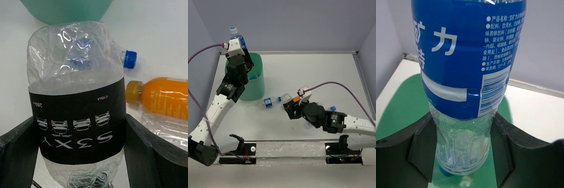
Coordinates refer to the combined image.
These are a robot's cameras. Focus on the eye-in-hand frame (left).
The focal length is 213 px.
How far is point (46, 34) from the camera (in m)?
0.12
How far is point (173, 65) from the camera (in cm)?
37.6
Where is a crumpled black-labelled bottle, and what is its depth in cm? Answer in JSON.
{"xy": [77, 115], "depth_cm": 11.2}
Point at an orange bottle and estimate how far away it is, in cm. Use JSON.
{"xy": [172, 98], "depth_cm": 30.0}
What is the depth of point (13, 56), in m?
0.47
